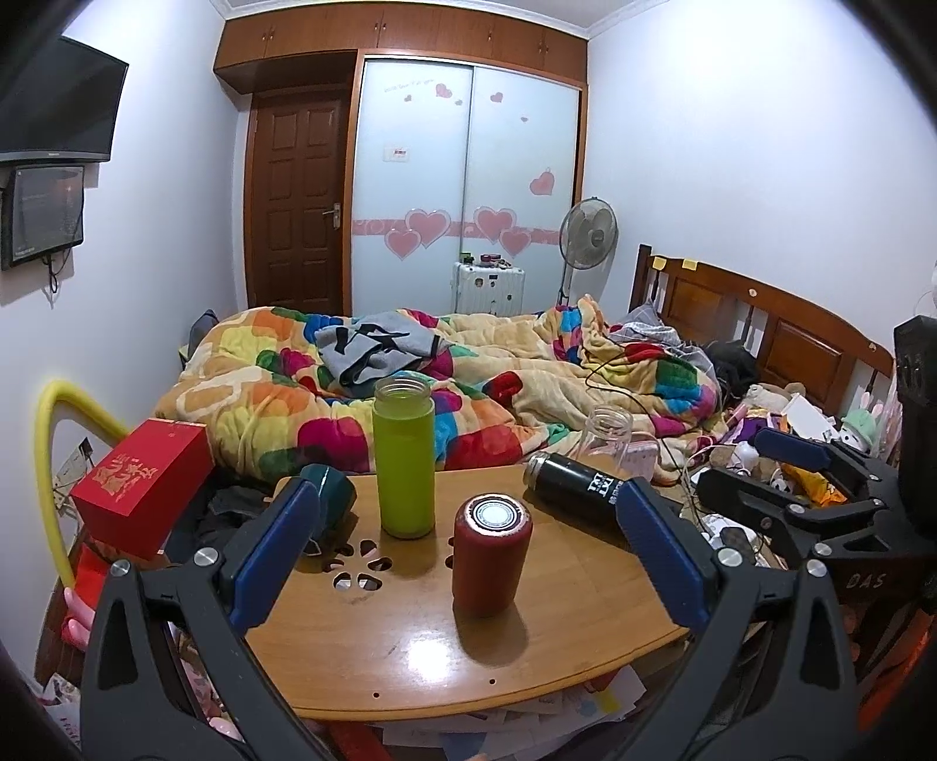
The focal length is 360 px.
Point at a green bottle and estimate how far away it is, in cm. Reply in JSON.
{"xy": [404, 457], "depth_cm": 34.0}
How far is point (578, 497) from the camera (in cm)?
41.0
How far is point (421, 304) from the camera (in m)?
2.34
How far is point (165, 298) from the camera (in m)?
1.37
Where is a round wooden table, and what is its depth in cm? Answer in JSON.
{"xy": [410, 656], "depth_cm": 24.7}
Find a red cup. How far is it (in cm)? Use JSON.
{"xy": [492, 554], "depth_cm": 24.3}
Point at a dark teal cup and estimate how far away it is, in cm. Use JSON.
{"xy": [334, 495], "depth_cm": 36.3}
